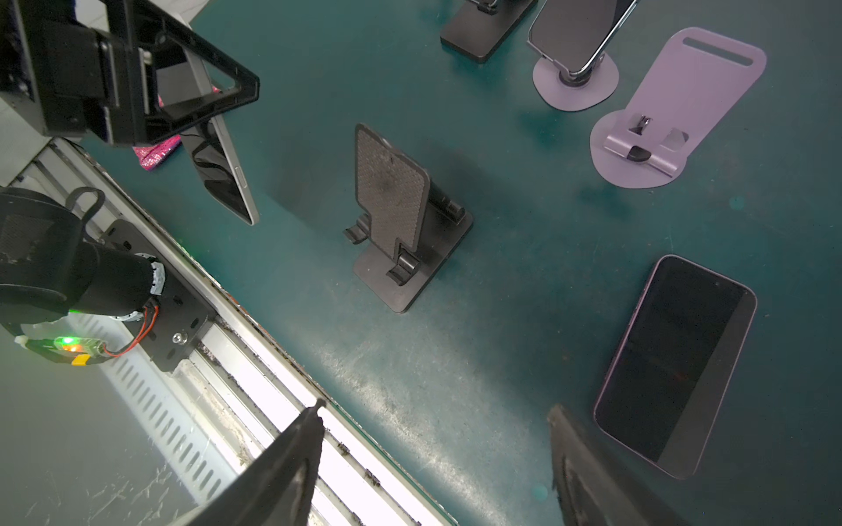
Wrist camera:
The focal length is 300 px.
[INFO] the phone at (668, 377) max extent (meters): 0.147
[INFO] direct distance the phone at (668, 377)–the black stand at (478, 30) (meters): 0.383
